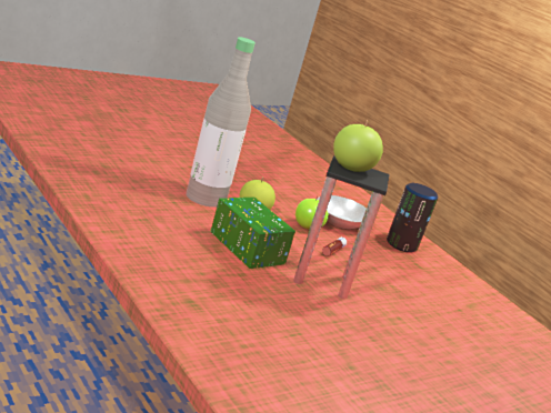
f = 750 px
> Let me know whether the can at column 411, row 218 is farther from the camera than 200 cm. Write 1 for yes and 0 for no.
0
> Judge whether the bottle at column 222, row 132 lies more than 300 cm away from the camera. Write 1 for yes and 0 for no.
0
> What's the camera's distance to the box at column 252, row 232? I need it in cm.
120 cm
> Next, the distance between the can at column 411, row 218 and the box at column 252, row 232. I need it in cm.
36 cm
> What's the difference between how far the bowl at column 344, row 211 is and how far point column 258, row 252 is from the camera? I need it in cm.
31 cm
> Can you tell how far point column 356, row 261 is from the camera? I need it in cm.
117 cm
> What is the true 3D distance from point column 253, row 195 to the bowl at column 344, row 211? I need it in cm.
23 cm
